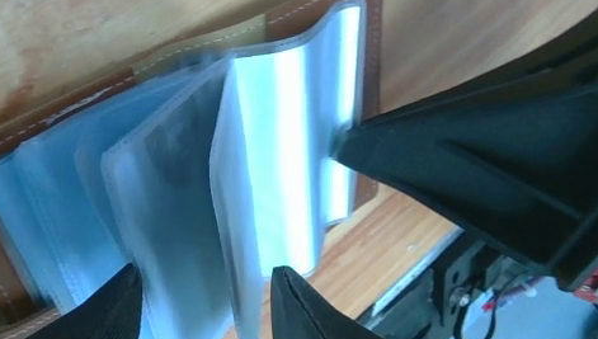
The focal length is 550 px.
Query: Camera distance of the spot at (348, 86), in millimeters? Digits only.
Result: 195
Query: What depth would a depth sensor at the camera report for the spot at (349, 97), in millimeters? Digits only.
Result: 198
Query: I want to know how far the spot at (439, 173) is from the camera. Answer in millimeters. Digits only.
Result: 200
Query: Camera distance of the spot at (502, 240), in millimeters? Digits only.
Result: 199
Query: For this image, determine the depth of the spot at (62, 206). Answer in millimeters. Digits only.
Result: 137
